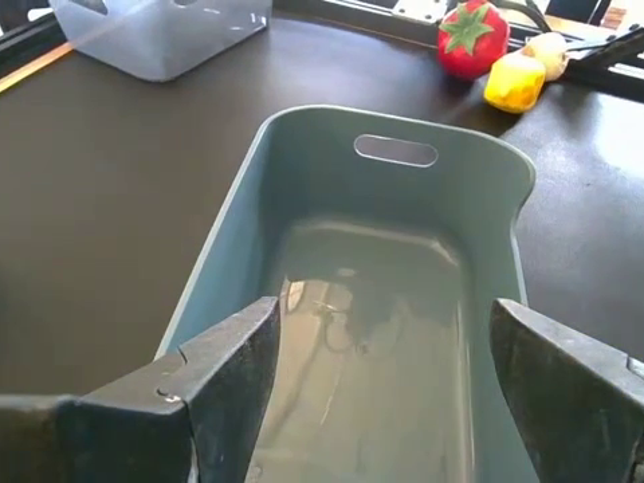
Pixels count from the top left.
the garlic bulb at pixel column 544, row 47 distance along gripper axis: 359 millimetres
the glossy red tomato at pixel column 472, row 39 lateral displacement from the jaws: 114 millimetres to the right
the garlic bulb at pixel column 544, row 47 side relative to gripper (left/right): Right
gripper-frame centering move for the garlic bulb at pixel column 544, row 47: 189 millimetres to the right, 94 millimetres up
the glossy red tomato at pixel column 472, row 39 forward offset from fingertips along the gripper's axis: 339 millimetres
